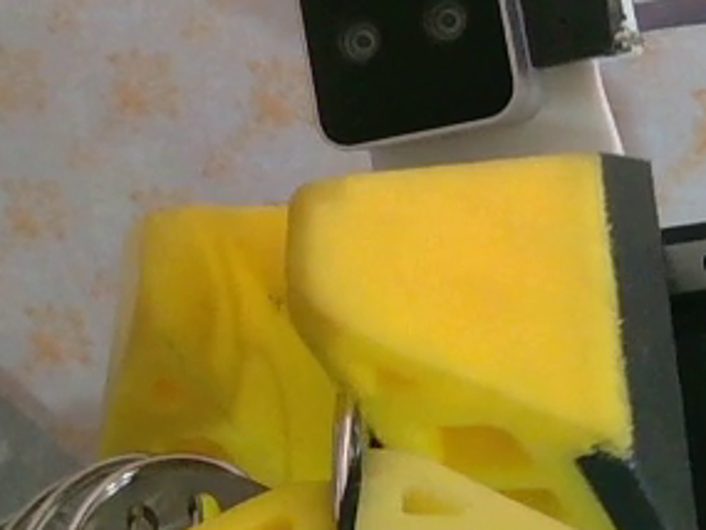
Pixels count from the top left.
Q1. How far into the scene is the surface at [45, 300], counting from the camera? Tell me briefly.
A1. Somewhere near 70.2 cm.

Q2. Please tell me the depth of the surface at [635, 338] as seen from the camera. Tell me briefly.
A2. Roughly 10.6 cm from the viewpoint.

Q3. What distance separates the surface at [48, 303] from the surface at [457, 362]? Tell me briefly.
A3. ~64.8 cm

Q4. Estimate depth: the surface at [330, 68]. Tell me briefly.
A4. Maybe 18.9 cm.

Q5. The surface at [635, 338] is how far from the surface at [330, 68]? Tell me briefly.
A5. Somewhere around 10.1 cm.

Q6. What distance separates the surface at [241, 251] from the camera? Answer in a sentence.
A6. I'd estimate 11.7 cm.

